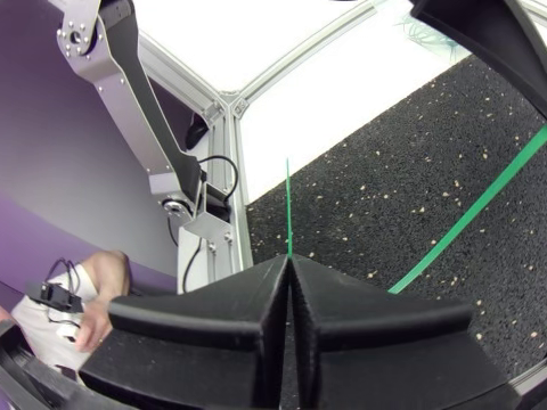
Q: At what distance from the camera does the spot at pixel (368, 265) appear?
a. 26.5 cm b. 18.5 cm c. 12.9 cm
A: a
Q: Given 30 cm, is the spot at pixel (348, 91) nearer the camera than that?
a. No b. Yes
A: a
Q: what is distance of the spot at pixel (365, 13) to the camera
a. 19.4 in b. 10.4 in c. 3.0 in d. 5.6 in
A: a
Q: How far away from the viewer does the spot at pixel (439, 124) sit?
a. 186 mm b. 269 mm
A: b
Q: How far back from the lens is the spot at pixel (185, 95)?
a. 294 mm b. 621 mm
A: b
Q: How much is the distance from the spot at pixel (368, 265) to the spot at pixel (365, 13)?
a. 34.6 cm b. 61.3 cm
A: b
